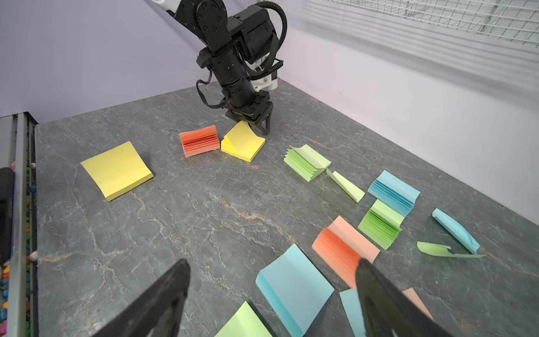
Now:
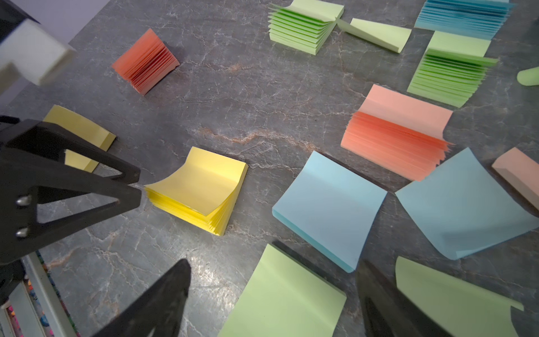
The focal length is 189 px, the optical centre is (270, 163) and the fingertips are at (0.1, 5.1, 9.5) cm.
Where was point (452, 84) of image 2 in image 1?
[381, 234]
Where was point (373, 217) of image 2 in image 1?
[322, 305]
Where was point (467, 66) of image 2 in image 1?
[390, 226]
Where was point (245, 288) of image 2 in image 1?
[216, 335]
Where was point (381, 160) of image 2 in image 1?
[335, 267]
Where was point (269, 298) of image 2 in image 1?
out of view
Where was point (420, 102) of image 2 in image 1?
[363, 237]
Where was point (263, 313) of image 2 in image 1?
out of view
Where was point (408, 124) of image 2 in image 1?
[355, 248]
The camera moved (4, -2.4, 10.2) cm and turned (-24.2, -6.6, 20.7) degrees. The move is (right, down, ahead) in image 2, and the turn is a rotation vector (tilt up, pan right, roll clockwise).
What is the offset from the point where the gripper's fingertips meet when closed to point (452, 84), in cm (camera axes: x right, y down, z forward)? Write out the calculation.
Match in image 1: (381, 234)
Lens distortion: small
Corrected for the turn = (381, 234) rotated by (24.2, 6.6, -20.7) degrees = (414, 105)
Shift in x = 414 - 452 = -38 px
Pixels from centre = 414 - 270 = 144 px
Depth = (focal length · move right - pixels from centre · move ahead) / shift = (189 · 4 - 144 · 10.2) / (-38) = (756 - 1468.8) / (-38) = -712.8 / (-38) = 18.8 cm
Right of the camera ≈ 18.1 cm
Down from the camera ≈ -7.3 cm
From the fingertips = (right, down, depth) - fingertips = (18.1, -7.3, 18.8) - (0.1, 5.1, 9.5) = (18.0, -12.4, 9.3) cm
Between the fingers? no
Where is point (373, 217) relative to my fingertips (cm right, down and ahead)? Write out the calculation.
Match in image 1: (322, 305)
Lens distortion: small, but non-square pixels can throw off triangulation
Depth ≈ 16.6 cm
Right of the camera ≈ 9.0 cm
Down from the camera ≈ 4.4 cm
From the fingertips = (right, down, depth) - fingertips = (9.0, 4.4, 16.6) - (0.1, 5.1, 9.5) = (8.9, -0.7, 7.1) cm
Between the fingers? no
